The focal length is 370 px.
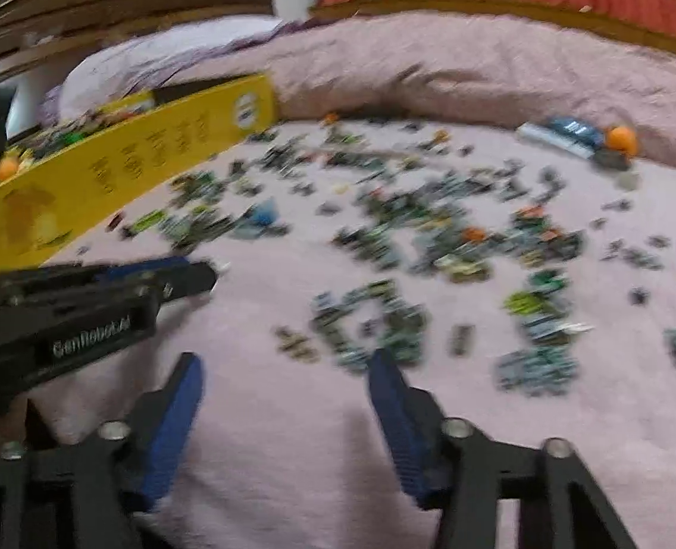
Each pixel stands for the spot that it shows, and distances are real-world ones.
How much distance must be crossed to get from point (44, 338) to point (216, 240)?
174 millimetres

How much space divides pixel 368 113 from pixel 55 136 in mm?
425

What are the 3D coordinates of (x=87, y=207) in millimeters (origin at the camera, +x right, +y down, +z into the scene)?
(-246, -66, 296)

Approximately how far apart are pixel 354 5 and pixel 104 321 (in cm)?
261.3

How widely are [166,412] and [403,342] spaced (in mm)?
106

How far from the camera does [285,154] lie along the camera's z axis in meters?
0.392

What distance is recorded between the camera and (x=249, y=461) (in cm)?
12.3

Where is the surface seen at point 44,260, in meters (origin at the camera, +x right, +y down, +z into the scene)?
(-0.275, -0.012, 0.263)

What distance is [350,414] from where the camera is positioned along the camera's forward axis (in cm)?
13.8

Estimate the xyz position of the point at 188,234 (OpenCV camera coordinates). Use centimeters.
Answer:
(-11.1, -3.0, 25.7)

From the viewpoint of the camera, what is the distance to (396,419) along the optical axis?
9.1 cm

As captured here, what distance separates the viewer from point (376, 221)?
0.247 meters

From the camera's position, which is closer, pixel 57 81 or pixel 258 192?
pixel 258 192

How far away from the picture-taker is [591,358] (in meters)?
0.139

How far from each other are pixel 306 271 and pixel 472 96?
367 millimetres

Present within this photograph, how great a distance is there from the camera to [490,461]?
2.62 inches

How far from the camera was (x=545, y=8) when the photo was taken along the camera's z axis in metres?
1.487

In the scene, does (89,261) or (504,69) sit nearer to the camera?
(89,261)

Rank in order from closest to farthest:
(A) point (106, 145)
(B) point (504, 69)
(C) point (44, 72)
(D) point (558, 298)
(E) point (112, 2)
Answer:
(D) point (558, 298)
(A) point (106, 145)
(B) point (504, 69)
(C) point (44, 72)
(E) point (112, 2)

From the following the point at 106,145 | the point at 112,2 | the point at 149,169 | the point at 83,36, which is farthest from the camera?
the point at 112,2

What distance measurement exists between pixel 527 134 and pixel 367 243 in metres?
0.308

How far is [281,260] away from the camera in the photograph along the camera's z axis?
0.731 ft
